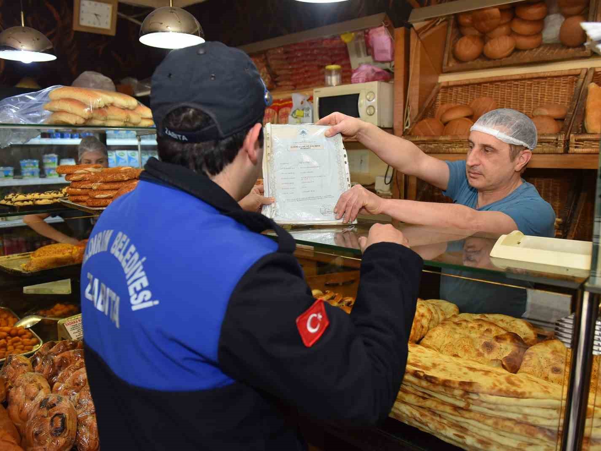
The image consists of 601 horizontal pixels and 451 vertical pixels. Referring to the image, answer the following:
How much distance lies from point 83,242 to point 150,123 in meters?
0.87

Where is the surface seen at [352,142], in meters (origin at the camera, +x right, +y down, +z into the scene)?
(0.42, -0.67, 3.89)

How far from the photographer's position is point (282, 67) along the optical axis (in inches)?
178

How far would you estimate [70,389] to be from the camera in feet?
5.67

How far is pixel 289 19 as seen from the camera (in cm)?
498

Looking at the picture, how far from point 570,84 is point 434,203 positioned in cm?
193

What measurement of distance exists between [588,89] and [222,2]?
436cm

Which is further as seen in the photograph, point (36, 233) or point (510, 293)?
point (36, 233)

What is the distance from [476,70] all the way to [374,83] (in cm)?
70

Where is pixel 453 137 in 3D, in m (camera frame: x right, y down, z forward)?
(0.92, -0.53, 2.91)

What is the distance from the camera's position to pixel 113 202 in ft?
3.36

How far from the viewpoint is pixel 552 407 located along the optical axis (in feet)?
3.43

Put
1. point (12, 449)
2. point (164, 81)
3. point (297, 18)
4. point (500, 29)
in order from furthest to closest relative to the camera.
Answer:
point (297, 18)
point (500, 29)
point (12, 449)
point (164, 81)

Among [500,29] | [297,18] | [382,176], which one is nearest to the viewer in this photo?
[500,29]

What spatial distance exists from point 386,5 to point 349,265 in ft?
11.2

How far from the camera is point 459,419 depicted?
3.75 feet

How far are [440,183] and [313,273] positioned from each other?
1.11 meters

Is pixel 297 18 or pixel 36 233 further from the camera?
pixel 297 18

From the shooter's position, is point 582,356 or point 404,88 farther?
point 404,88

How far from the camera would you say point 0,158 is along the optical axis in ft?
18.3

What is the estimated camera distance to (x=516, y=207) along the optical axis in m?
2.00

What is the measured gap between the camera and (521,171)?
226cm

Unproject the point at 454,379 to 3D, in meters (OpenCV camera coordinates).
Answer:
(0.36, 0.36, 1.14)
